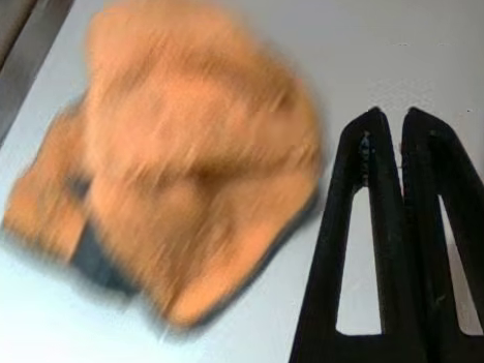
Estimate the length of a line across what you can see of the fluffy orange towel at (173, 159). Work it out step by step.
Actual size: about 9.9 cm
Endpoints: (115, 266), (246, 30)
Size in pixels = sqrt((246 - 115)^2 + (266 - 30)^2) = 270 px
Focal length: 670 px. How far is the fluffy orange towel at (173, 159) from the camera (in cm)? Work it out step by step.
Distance from the camera = focal length * actual size / size in pixels = 670 * 9.9 / 270 = 24.6 cm
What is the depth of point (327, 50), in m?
0.34
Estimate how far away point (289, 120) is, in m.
0.27
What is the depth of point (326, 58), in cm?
34.0
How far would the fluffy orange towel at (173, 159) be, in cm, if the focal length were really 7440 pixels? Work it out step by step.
Distance from the camera = focal length * actual size / size in pixels = 7440 * 9.9 / 270 = 272.8 cm
